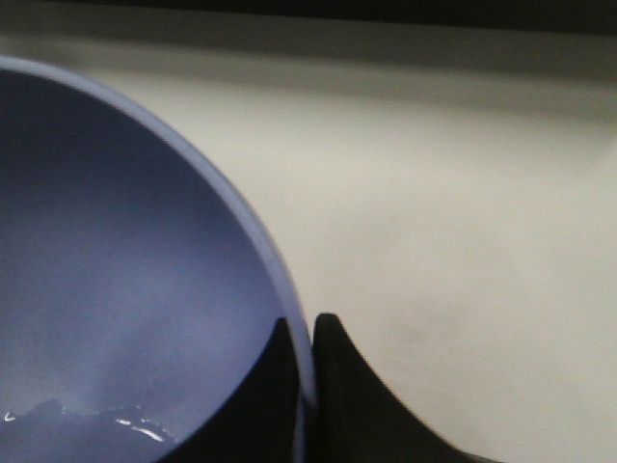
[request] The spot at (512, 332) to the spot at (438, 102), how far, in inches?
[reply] They're about 7.4 inches apart.
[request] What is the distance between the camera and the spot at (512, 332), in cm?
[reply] 36.8 centimetres or so.
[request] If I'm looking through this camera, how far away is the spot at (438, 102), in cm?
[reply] 31.2 centimetres or so.
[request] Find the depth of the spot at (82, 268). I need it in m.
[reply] Depth: 0.143 metres.
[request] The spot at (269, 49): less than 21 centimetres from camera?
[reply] no
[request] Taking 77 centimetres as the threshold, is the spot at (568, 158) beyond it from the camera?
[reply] no
